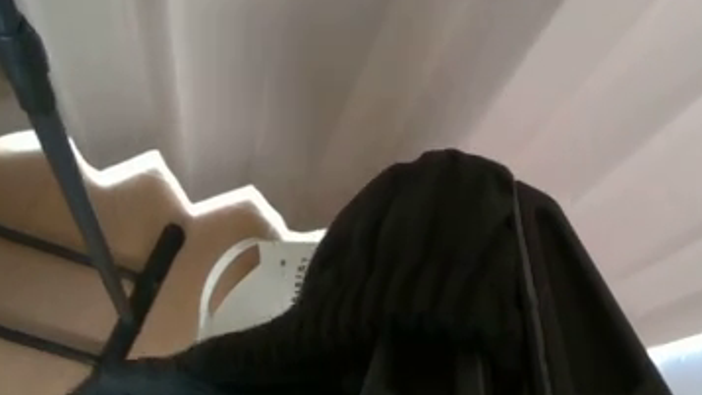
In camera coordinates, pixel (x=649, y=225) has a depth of 94.7 centimeters.
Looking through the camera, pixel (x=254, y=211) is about 141.2 centimeters away.
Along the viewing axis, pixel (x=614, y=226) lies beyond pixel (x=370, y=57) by 18.8 centimeters.
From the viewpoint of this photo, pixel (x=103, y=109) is 114.0 centimeters away.
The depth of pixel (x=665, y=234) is 95.7 centimeters.
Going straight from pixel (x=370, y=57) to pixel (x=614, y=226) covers 49.0 centimeters.
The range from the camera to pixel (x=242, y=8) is 83.9 centimeters.
